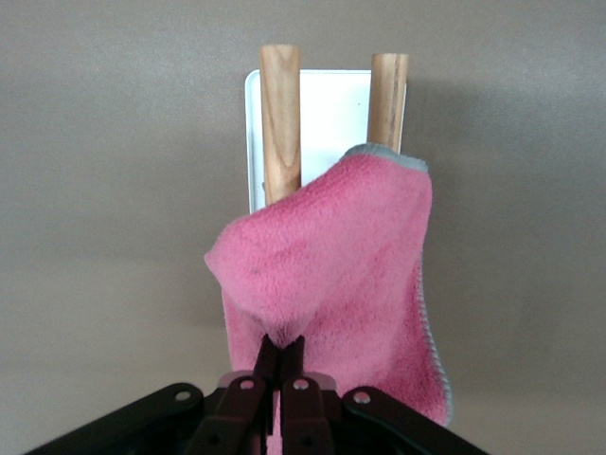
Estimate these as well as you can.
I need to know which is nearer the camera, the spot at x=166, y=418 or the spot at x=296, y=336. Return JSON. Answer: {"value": "spot at x=166, y=418"}
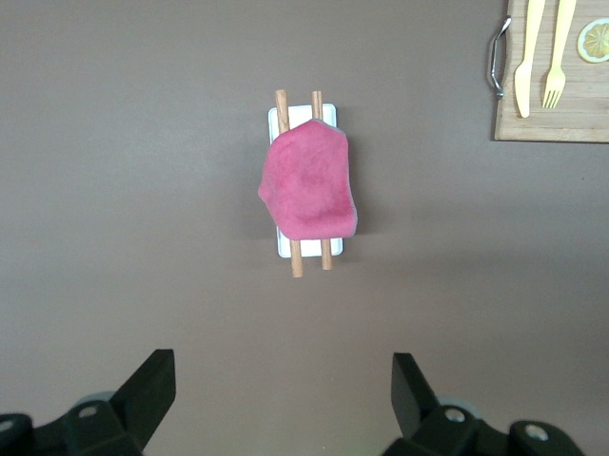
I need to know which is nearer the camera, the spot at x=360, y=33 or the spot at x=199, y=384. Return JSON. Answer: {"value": "spot at x=360, y=33"}
